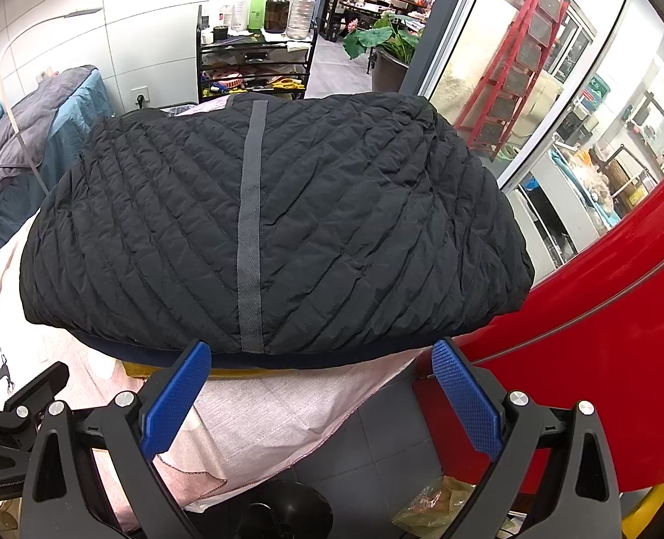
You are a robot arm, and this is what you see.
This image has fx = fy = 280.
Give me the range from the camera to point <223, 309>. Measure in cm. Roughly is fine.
15 cm.
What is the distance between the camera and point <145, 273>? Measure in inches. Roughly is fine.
6 in.
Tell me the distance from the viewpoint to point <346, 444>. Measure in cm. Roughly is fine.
74 cm.
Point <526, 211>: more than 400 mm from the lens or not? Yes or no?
Yes.
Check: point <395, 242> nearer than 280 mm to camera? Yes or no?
Yes.
